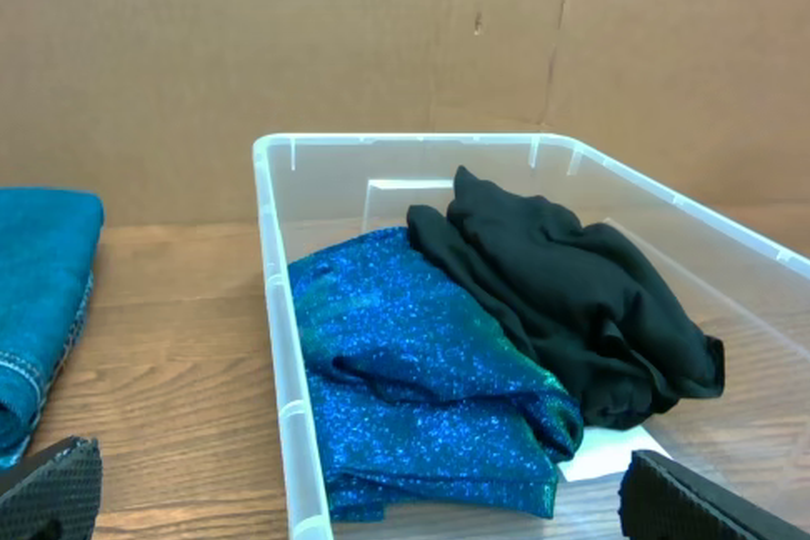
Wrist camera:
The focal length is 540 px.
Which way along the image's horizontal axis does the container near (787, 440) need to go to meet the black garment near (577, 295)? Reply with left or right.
Left.
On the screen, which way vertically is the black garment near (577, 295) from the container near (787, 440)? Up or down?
Up.
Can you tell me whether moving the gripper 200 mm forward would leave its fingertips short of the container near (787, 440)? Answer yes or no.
No.
